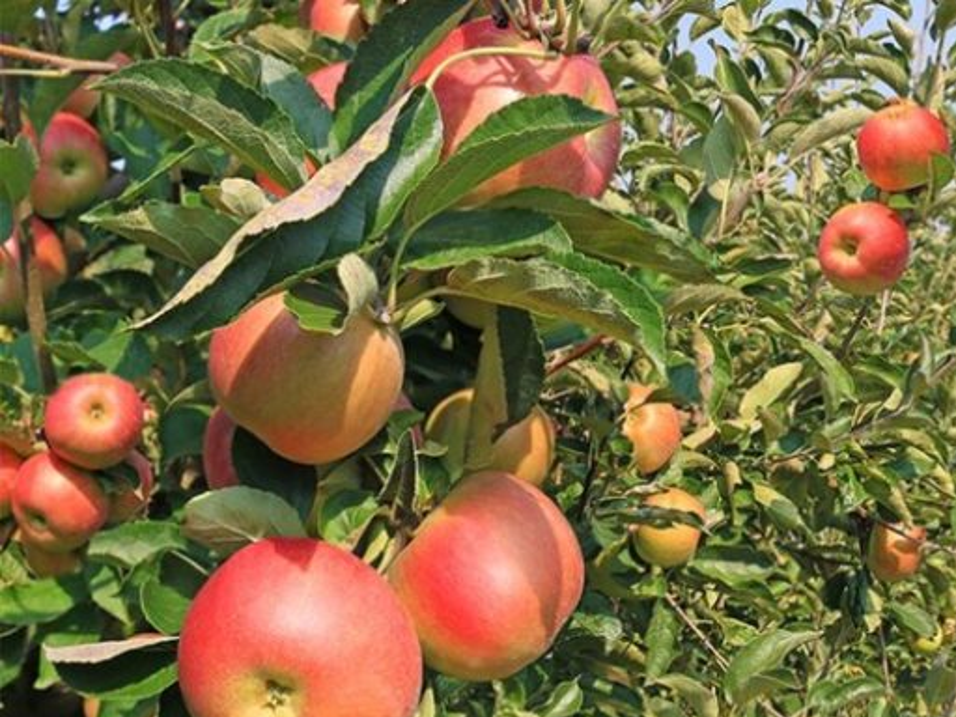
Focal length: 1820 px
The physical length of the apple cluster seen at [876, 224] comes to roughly 0.15 meters.
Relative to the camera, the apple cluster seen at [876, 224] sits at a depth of 1.42 meters.
